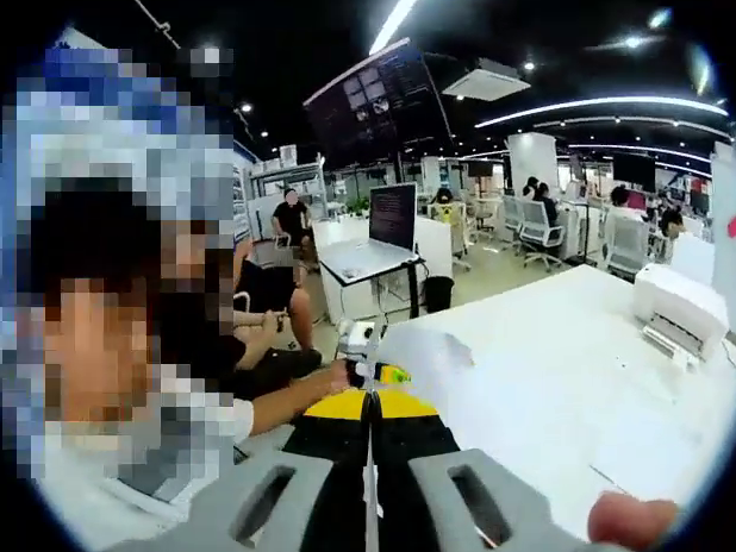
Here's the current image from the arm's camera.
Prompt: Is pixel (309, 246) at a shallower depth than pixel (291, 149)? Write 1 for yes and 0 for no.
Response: 1

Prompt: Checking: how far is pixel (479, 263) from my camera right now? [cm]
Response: 321 cm

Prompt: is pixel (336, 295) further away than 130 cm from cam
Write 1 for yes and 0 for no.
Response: 1

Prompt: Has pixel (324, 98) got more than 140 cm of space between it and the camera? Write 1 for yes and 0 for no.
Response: 0

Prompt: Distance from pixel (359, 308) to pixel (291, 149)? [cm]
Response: 366 cm

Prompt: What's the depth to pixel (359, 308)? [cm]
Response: 216 cm

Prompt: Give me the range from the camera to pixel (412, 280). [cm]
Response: 102 cm

